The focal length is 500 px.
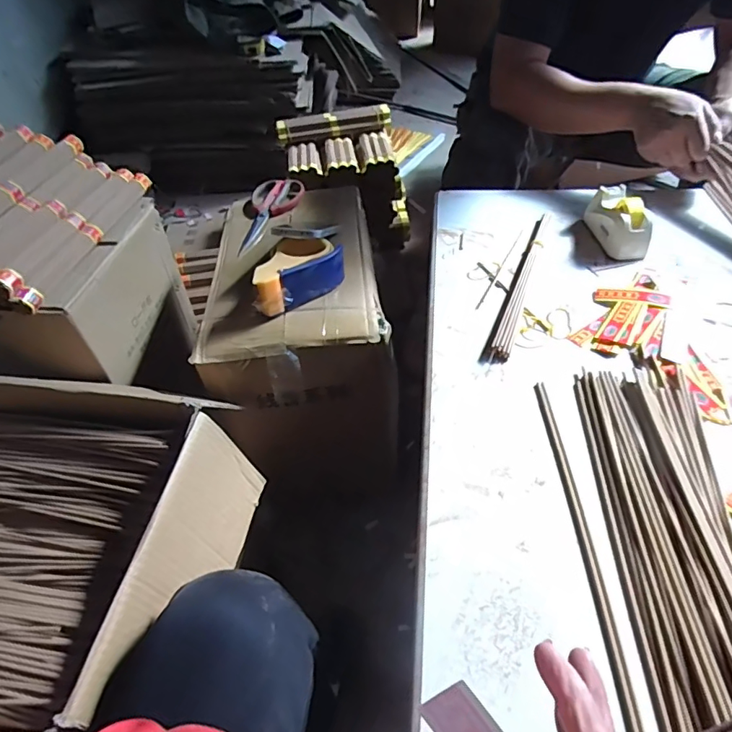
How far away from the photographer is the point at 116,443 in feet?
2.082

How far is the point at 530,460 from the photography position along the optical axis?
499 mm

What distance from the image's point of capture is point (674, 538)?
424 millimetres

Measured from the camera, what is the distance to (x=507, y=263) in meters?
0.713

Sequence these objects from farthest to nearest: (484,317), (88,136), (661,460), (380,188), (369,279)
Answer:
(88,136), (380,188), (369,279), (484,317), (661,460)

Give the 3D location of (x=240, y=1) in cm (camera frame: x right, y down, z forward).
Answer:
(-36.8, -106.5, 146.3)

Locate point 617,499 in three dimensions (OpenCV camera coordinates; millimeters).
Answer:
(230, 122, 457)

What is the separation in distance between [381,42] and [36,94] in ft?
5.127

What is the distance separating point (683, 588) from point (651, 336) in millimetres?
296

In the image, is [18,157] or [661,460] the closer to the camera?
[661,460]

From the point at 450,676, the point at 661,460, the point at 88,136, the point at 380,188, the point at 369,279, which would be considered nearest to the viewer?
the point at 450,676

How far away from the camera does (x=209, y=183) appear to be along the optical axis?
164.6cm

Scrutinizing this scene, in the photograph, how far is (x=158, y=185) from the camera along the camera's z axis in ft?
5.450

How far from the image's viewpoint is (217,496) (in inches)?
23.53

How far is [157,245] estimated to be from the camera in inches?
36.42

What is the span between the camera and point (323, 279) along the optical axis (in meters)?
0.725

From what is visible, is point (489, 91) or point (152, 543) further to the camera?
point (489, 91)

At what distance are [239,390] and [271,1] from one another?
4.482 feet

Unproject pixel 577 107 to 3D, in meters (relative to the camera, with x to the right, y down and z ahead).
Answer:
(0.351, -0.427, 0.828)

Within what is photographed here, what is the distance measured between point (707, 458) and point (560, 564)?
0.184 metres

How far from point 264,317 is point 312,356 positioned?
92mm

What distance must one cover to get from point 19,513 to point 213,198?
1.235 meters
